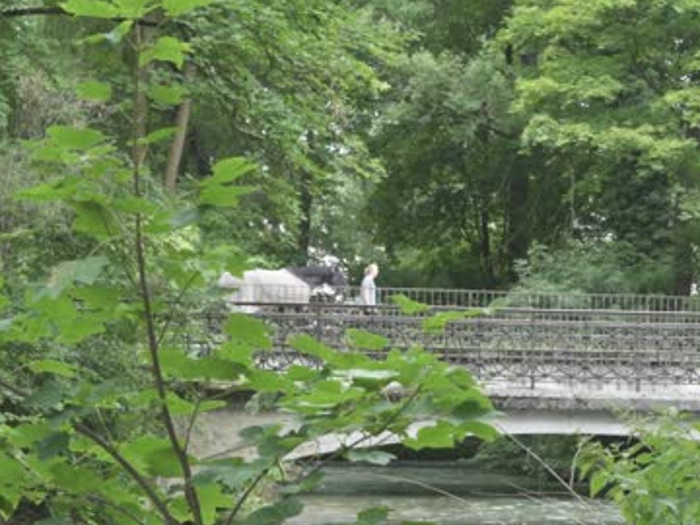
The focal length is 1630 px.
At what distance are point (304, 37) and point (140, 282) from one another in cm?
1678

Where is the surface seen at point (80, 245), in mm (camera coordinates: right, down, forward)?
(-2854, -172, 17811)

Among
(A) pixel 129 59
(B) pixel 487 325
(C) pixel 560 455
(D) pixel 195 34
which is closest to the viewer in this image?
(D) pixel 195 34

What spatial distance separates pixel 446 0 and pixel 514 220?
627cm

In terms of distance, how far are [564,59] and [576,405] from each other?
1592cm

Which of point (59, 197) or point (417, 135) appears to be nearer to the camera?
point (59, 197)

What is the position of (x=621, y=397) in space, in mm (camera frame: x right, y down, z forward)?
(4287, 2141, 25464)

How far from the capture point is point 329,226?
50390 millimetres

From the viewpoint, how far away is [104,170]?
3284 mm

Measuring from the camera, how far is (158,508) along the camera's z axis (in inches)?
139

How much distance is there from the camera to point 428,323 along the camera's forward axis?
338 centimetres

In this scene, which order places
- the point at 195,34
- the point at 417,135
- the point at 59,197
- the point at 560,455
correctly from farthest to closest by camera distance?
the point at 417,135 → the point at 560,455 → the point at 195,34 → the point at 59,197

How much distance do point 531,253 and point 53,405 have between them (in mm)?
36907

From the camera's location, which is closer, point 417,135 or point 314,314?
point 314,314

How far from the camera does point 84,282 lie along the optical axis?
10.2 ft

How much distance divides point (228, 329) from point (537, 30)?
120 feet

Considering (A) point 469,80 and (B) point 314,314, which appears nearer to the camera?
(B) point 314,314

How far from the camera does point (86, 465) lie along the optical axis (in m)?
3.99

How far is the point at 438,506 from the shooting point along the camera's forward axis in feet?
89.8

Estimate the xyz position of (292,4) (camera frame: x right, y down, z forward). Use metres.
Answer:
(-0.68, -3.11, 19.95)

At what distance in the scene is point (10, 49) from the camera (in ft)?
67.7

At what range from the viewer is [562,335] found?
27.3 m

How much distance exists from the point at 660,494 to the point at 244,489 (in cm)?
186
